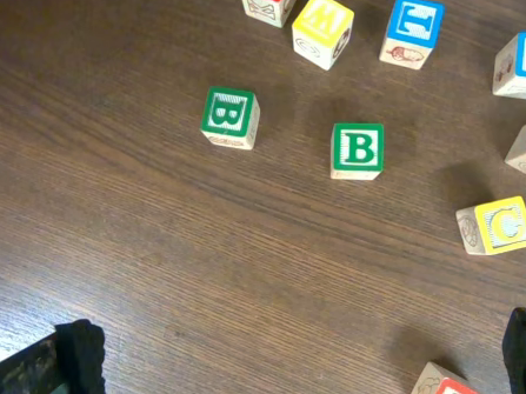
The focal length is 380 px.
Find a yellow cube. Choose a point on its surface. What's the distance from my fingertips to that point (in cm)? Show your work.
Where the fingertips would meet: pixel (288, 339), depth ~ 9.5 cm
Yellow cube: pixel (494, 222), depth ~ 22.4 cm
Ahead = object depth - fingertip depth = 22.4 - 9.5 = 12.9 cm
Right of the fingertips ~ 12.0 cm
Down from the fingertips ~ -2.3 cm
Total distance = sqrt(ahead**2 + right**2 + down**2) = sqrt(12.9**2 + 12.0**2 + (-2.3)**2) = 17.8 cm
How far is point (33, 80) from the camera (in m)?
0.283
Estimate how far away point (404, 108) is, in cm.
26.6
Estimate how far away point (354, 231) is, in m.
0.257
